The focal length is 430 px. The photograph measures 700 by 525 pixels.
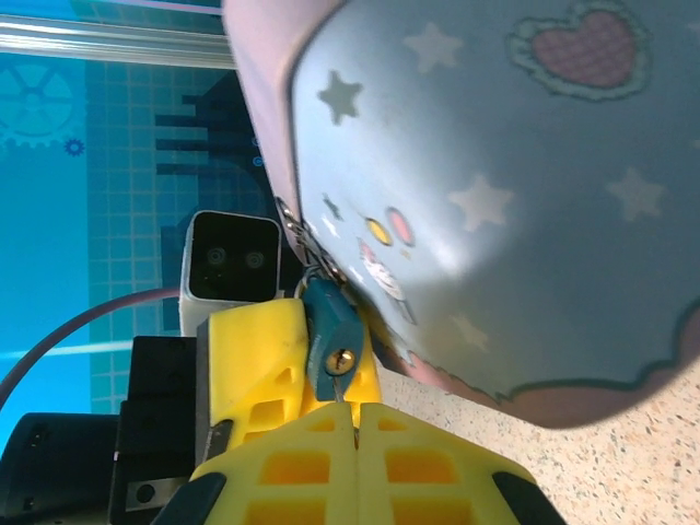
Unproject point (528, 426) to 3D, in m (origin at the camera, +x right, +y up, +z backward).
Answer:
(0.109, -0.098, -0.261)

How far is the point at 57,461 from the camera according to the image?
194mm

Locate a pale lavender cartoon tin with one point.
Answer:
(493, 164)

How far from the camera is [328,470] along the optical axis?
0.07 m

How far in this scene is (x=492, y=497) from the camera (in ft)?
0.19

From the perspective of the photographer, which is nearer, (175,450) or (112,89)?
(175,450)

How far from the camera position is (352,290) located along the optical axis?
118 mm

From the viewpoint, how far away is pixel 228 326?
12.5 centimetres

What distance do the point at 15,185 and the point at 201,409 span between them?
0.74m

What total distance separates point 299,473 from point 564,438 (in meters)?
0.21

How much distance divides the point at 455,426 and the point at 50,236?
666 mm

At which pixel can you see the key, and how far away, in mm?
[338,393], 122 mm

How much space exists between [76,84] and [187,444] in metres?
0.76

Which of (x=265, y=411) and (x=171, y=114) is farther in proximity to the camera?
(x=171, y=114)

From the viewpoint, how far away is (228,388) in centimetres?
11.6

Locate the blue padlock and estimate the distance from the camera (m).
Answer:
(328, 325), 0.114 m

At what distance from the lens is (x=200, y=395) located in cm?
13.1

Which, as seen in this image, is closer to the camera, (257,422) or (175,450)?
(257,422)

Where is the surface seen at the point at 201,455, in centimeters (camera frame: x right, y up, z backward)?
(-4.5, -5.7, -12.8)

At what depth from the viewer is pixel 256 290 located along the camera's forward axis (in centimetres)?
20.3
